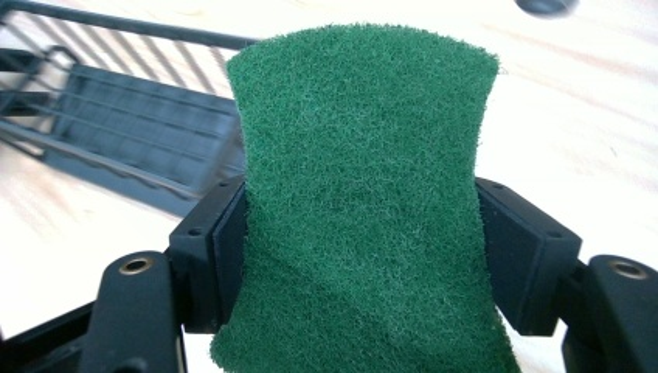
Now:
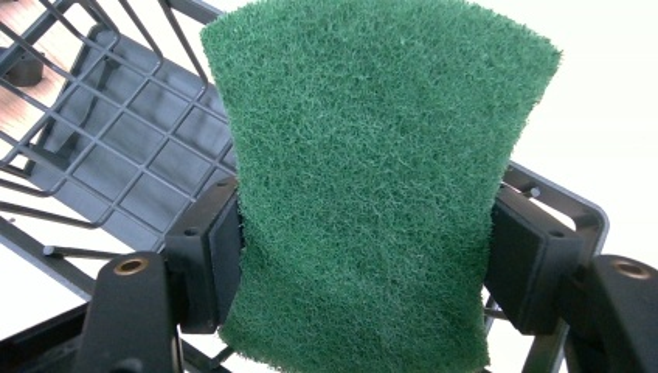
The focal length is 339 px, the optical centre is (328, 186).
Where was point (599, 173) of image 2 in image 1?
hidden
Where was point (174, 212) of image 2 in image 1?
[121, 156]
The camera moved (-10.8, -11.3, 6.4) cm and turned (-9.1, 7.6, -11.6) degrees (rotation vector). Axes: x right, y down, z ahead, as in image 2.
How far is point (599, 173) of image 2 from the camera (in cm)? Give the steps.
Same point in image 1: hidden, so can't triangulate
Depth by eye: about 20.8 cm
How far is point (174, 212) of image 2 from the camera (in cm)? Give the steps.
Same point in image 1: (121, 156)
Lens distortion: small
With the camera's turn undone = (121, 156) rotated by (9.1, -7.6, 11.6) degrees = (61, 42)
Parallax in y = 42 - 212 = -170 px
Pixels from centre = 42 - 186 = -144 px
Depth = (focal length * move down - pixels from centre * move ahead) / parallax = (339 * (-11.3) - (-144) * 6.4) / (-170) = (-3830.7 - (-921.6)) / (-170) = -2909.1 / (-170) = 17.1 cm
